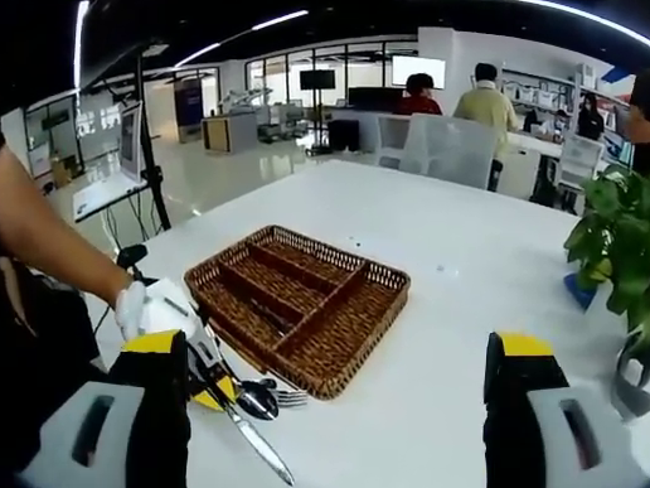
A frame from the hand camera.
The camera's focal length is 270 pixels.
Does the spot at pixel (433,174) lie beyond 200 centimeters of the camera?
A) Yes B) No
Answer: B) No
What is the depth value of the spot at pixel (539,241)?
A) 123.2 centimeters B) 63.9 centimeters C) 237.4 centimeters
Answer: B) 63.9 centimeters
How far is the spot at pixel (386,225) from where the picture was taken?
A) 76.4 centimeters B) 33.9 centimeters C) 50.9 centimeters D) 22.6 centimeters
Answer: A) 76.4 centimeters
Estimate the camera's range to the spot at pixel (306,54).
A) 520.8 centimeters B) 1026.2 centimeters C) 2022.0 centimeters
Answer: A) 520.8 centimeters
